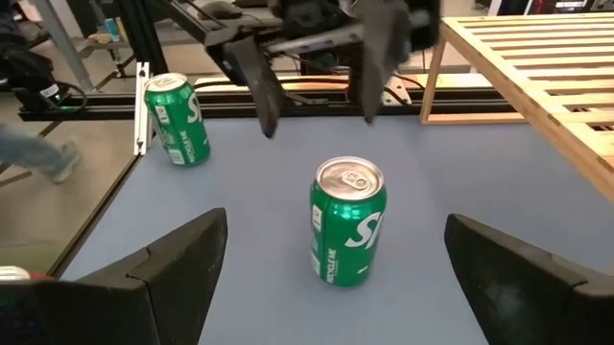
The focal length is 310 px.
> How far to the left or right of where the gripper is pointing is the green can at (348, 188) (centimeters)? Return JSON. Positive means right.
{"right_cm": 2.0}
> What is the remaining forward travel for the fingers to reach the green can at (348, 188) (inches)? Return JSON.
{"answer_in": 5.2}
